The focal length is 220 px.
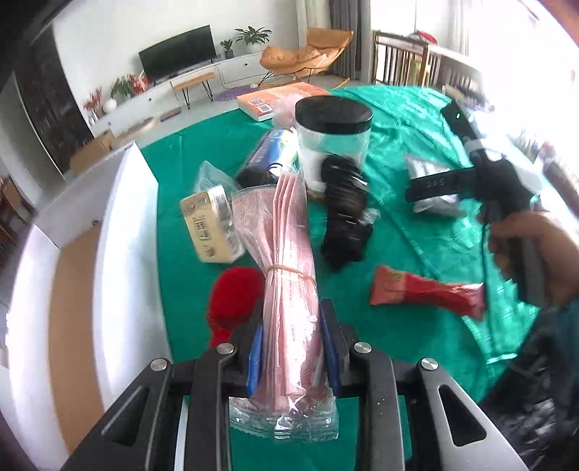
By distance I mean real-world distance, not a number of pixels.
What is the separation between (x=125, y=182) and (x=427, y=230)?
0.404 meters

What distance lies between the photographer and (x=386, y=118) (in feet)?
1.444

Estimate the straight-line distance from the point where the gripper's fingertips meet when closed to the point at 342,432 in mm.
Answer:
150

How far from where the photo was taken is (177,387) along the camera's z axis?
0.062 meters

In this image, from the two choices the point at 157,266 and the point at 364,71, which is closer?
the point at 157,266

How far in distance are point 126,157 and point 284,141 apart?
241 millimetres

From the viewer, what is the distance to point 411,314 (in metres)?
0.211

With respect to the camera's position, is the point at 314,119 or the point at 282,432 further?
the point at 314,119

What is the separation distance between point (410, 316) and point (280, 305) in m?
0.176

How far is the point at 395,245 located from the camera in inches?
10.06

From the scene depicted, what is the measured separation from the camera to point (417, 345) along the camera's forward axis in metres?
0.192

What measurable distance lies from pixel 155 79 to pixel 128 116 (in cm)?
53.1

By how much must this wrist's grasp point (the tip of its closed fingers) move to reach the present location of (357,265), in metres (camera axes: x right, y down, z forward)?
(0.074, -0.014, 0.117)

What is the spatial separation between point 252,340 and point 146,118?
2.933 metres

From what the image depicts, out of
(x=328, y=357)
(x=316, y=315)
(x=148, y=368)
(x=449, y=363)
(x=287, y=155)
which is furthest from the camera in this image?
(x=287, y=155)

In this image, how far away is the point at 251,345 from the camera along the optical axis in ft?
0.270

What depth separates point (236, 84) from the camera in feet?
6.797

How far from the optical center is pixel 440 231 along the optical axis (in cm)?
26.0

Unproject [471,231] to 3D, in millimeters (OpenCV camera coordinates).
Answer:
(269, -24, 256)

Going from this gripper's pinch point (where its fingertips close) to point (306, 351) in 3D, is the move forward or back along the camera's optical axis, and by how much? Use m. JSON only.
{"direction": "back", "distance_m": 0.036}

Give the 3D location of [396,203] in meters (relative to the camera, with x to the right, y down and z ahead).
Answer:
(0.147, -0.062, 0.290)

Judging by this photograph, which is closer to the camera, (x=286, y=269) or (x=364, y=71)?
(x=286, y=269)

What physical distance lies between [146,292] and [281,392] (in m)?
0.199

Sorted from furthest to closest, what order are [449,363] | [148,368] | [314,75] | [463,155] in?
[314,75]
[463,155]
[449,363]
[148,368]

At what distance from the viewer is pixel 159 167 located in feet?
1.309

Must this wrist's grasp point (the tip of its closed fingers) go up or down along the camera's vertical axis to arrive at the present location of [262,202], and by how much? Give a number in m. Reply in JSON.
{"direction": "up", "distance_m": 0.066}

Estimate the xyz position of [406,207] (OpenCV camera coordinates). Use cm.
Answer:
(16.3, -5.7, 28.6)
